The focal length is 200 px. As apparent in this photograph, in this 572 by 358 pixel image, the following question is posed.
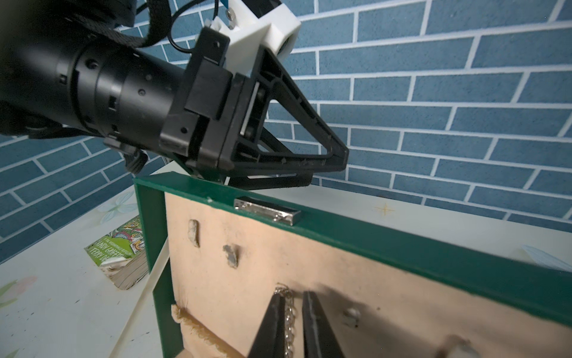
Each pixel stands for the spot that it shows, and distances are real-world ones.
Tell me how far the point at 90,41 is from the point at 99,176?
0.620 meters

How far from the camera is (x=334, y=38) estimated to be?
324 millimetres

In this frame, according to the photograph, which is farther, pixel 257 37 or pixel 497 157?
pixel 497 157

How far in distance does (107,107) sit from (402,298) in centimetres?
17.1

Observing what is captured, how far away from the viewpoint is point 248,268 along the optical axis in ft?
0.436

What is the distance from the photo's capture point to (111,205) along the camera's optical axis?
0.493m

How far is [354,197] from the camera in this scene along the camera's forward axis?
1.422 ft

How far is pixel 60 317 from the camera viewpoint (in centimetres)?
29.8

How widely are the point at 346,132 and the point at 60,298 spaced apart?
0.557 m

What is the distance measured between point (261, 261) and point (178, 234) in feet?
0.268

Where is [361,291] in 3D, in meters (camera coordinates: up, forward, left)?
(-0.048, 0.097, -0.035)

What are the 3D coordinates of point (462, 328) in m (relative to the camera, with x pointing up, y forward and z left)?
(-0.052, 0.078, -0.068)

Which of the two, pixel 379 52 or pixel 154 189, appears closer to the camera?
pixel 154 189

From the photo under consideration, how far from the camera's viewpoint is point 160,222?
16.2cm

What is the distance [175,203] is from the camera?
154 mm

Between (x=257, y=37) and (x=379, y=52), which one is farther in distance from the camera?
(x=379, y=52)

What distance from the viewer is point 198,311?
0.576ft
